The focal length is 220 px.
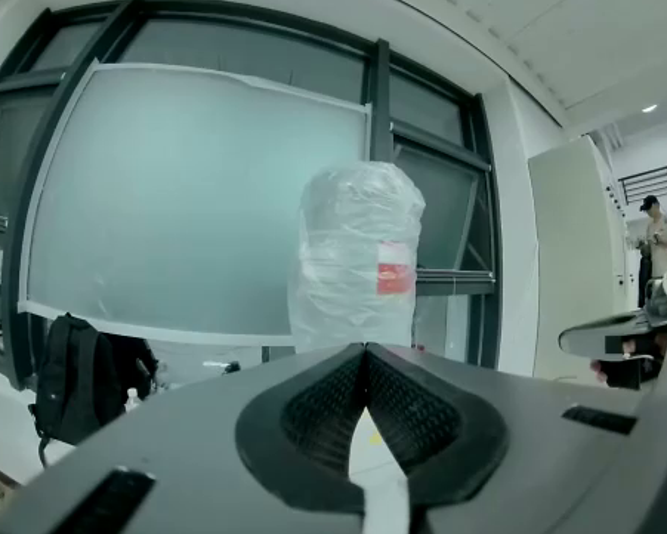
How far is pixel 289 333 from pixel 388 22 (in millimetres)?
1806

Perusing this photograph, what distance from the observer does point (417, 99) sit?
1.222 meters

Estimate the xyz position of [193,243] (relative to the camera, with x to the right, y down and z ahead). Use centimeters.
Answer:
(-56.6, -8.0, 83.2)

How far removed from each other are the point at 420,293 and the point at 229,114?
1250 mm

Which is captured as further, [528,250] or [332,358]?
[528,250]

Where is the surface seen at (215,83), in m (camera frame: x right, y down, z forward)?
(-0.603, -0.851, 0.802)

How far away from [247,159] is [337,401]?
1.014 m

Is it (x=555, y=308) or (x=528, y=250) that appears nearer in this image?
(x=555, y=308)

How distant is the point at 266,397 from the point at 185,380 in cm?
121.9

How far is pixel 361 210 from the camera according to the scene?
0.382 m

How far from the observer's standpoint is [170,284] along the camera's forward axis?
812 mm

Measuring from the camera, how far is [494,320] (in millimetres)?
1237

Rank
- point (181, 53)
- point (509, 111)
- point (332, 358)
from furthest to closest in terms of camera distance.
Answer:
point (509, 111) > point (181, 53) > point (332, 358)

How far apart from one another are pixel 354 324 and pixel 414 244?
0.199 meters

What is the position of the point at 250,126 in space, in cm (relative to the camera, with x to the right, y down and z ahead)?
(-39.4, -62.4, 87.0)

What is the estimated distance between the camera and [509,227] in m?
1.144

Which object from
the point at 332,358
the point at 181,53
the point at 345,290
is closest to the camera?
the point at 332,358

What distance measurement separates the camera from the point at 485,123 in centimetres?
121.3

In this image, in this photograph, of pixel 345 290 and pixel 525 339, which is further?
pixel 525 339

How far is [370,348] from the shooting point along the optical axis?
0.356ft

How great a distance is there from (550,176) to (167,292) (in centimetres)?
198.5

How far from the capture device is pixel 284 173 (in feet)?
3.049

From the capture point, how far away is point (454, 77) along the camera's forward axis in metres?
1.144
